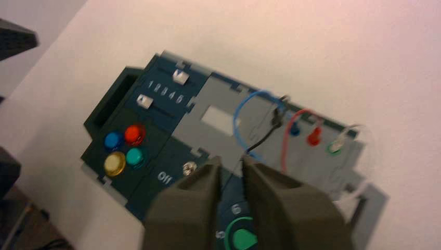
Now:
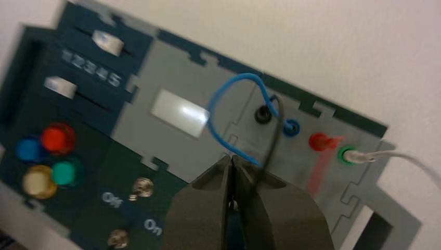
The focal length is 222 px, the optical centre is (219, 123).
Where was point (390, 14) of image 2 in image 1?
[366, 76]
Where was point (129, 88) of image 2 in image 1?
[189, 104]
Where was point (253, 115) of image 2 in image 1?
[269, 122]
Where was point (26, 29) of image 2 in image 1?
[126, 69]
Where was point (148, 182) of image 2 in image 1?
[194, 165]
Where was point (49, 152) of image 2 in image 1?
[126, 142]
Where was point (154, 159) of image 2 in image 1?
[199, 149]
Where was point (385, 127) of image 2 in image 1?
[357, 132]
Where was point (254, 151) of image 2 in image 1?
[270, 145]
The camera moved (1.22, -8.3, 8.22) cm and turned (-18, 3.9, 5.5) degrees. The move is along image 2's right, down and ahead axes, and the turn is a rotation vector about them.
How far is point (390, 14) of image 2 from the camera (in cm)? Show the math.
In image 1: (366, 76)
Lens distortion: small
With the camera's turn undone = (366, 76) rotated by (18, -3.9, -5.5) degrees = (354, -16)
Shift in x = 354 − 390 = -36 px
Pixels from centre = 354 − 219 = 135 px
Depth = (focal length × move right − pixels from centre × move ahead) / shift = (222 × 1.22 − 135 × 8.22) / (-36) = (270.84 − 1109.7) / (-36) = -838.86 / (-36) = 23.3 cm
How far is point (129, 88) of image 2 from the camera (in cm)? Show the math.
In image 1: (189, 104)
Lens distortion: small
With the camera's turn undone = (189, 104) rotated by (18, -3.9, -5.5) degrees = (165, 33)
Shift in y = 33 − 88 = -55 px
Pixels from centre = 33 − 123 = -90 px
Depth = (focal length × move down − pixels from centre × move ahead) / shift = (222 × (-8.3) − (-90) × 8.22) / (-55) = (-1842.6 − (-739.8)) / (-55) = -1102.8 / (-55) = 20.1 cm
